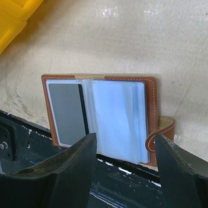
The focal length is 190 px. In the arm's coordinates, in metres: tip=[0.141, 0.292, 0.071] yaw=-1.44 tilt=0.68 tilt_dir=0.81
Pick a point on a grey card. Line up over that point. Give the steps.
Grey card: at (66, 114)
Where the gripper would land: (148, 118)
Error right in the picture ~ -0.112 m
Error up in the picture ~ -0.014 m (measured parallel to the ground, though from here the point appears above the landing spot)
Picture right, in the arm's axes = (cos(yaw), sin(yaw)) = (cos(-1.44), sin(-1.44)) = (0.130, -0.991)
Picture up, in the arm's axes = (-sin(yaw), cos(yaw)) = (0.991, 0.130)
Move = error right * picture right + error up * picture up = -0.112 * (0.130, -0.991) + (-0.014) * (0.991, 0.130) = (-0.028, 0.109) m
Goal = tip + move = (0.141, 0.292) + (-0.028, 0.109) = (0.113, 0.401) m
Distance to move = sqrt((-0.028)**2 + 0.109**2) = 0.113 m
Lined up before the move (within 0.02 m)? 0.113 >= 0.02, so no
